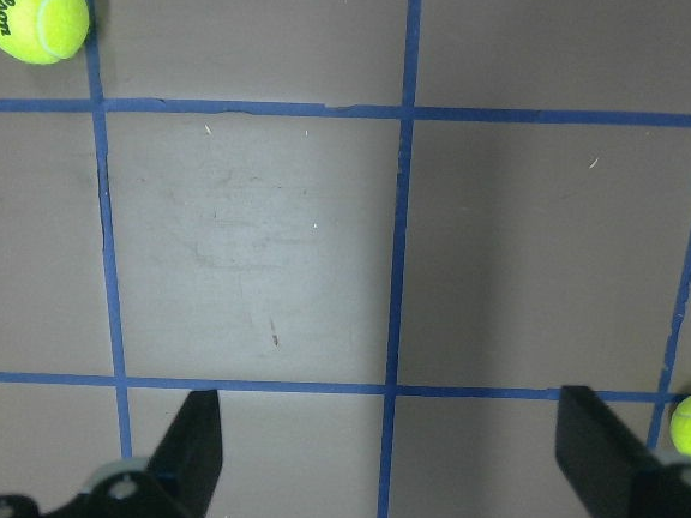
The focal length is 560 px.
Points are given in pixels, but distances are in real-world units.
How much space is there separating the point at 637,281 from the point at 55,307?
0.487 m

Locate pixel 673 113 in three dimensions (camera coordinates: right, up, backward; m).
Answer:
(0.249, 0.111, -0.424)

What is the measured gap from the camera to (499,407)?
1.627ft

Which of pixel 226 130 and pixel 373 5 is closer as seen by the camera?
pixel 373 5

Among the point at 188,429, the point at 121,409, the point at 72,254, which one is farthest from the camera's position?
the point at 121,409

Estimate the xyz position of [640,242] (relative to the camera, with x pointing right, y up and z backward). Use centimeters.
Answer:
(23.8, 1.3, -45.2)

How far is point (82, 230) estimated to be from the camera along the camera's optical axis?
45.6cm

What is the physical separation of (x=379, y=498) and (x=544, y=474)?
0.504 ft

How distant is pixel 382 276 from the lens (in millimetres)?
463

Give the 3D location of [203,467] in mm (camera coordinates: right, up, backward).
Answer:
(-32, -47, -127)

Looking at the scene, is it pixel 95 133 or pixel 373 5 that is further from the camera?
pixel 95 133

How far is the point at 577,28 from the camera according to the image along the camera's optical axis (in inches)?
16.05

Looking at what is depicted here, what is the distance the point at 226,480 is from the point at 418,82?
0.390 meters

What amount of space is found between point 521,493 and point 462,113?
35.1cm

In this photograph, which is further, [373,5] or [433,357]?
[433,357]

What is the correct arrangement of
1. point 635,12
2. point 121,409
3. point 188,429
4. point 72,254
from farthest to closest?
point 121,409, point 72,254, point 635,12, point 188,429

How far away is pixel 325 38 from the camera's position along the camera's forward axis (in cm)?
41.2

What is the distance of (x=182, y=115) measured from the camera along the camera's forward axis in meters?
0.429

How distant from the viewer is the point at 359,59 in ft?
1.363

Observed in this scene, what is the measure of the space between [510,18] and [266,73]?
0.182m

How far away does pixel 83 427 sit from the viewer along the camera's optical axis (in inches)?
19.98

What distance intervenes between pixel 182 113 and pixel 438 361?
0.291 meters

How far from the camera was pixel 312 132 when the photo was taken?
0.431 meters
